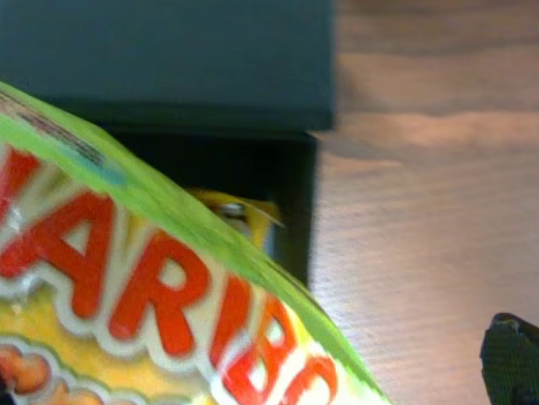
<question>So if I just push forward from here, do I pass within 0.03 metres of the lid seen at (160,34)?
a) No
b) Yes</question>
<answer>a</answer>
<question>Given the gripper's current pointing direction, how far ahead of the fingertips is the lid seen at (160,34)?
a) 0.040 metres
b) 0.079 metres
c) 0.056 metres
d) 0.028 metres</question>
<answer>a</answer>
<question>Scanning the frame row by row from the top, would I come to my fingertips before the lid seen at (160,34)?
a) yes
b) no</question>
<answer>b</answer>
